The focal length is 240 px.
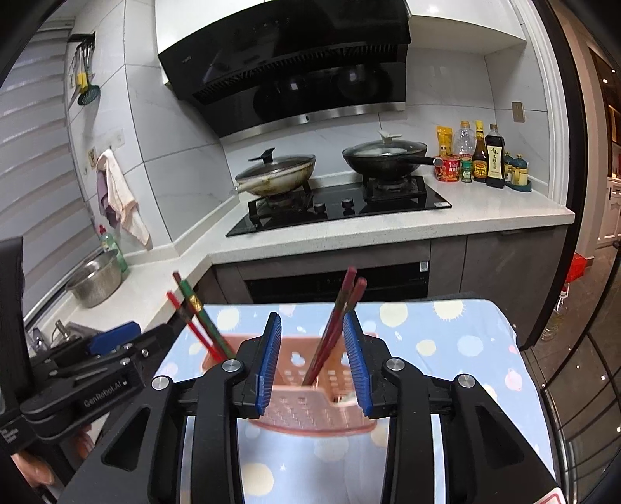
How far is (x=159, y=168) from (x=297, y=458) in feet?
2.899

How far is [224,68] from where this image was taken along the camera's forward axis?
0.615 metres

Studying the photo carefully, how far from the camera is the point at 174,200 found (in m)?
0.751

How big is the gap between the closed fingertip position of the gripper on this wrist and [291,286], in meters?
0.639

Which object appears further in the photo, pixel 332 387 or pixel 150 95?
pixel 150 95

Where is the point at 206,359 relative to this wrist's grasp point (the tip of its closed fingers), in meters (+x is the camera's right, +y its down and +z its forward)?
(-0.120, 0.075, 0.108)

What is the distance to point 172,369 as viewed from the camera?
39.5 cm

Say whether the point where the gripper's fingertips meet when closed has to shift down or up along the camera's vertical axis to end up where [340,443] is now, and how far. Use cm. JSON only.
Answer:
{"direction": "down", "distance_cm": 20.2}

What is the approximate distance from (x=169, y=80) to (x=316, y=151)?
759 mm

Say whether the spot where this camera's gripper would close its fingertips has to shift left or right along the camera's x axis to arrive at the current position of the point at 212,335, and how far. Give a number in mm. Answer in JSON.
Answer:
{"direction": "left", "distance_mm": 115}

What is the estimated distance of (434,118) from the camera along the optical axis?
897 millimetres

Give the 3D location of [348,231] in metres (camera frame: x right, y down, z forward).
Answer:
(0.098, -0.078, 0.641)

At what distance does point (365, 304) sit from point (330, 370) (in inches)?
7.64

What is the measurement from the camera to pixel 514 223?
0.529m

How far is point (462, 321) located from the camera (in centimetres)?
36.5

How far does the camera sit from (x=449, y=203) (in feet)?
2.149

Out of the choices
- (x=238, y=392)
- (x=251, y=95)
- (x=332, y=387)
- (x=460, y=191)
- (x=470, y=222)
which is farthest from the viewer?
(x=251, y=95)

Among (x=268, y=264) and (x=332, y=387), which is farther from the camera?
(x=268, y=264)

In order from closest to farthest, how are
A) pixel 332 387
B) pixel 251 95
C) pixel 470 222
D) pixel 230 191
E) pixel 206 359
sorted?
pixel 206 359
pixel 332 387
pixel 470 222
pixel 251 95
pixel 230 191

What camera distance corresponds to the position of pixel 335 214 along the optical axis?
762 mm

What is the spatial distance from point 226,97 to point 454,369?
1164mm

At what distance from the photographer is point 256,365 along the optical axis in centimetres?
8.0

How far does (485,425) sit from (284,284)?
730 millimetres

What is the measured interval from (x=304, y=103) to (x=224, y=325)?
3.014 feet

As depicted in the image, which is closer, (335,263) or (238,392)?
(238,392)

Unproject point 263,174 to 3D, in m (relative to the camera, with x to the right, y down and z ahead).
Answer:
(-0.167, -0.295, 0.777)

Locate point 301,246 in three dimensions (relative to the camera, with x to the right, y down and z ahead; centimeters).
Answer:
(-3.0, -3.8, 66.7)
